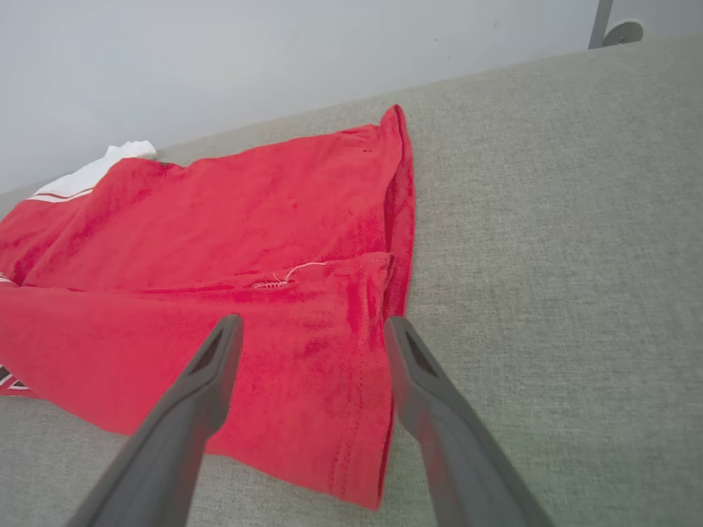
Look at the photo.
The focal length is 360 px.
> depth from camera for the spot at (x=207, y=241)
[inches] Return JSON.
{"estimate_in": 9.3}
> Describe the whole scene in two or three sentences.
A crumpled piece of fabric with some white parts at the left lies on a flat, textured surface. Two dark gripper fingers reach in from the bottom of the view, and a pale, smooth panel runs along the top.
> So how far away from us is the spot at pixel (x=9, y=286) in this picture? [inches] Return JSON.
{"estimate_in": 9.3}
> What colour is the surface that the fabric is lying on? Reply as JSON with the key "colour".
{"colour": "grey"}
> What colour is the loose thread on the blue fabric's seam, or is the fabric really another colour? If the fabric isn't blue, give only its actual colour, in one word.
Red
